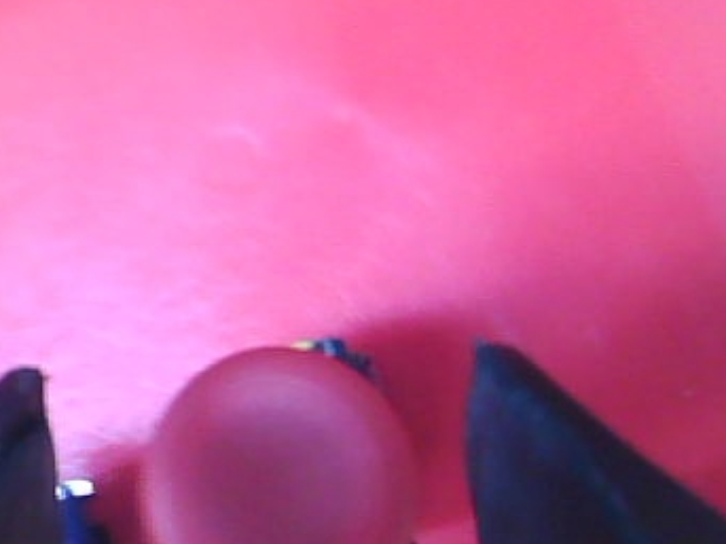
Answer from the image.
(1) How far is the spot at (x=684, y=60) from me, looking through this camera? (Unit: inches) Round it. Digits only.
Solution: 9
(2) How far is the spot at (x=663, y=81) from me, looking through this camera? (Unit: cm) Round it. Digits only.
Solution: 23
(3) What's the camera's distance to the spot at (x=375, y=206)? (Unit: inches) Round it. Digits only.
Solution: 9
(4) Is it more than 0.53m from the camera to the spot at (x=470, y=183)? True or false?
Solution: false
